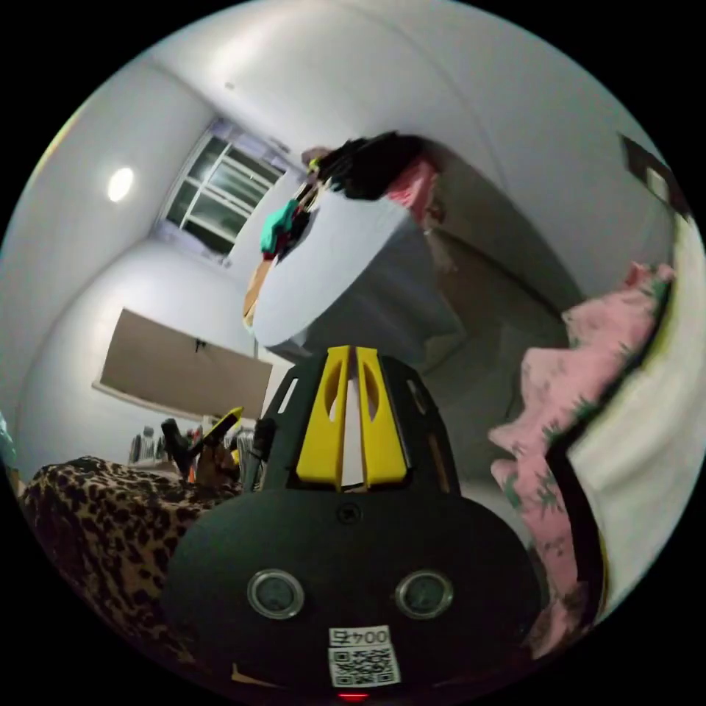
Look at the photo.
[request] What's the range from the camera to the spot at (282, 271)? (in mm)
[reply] 1188
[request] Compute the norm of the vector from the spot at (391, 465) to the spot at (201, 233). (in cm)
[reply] 569.1
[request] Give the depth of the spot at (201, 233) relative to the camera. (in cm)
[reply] 343.0
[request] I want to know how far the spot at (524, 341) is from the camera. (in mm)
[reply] 934
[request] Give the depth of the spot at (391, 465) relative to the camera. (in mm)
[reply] 62
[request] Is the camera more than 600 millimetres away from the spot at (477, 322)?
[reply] Yes.
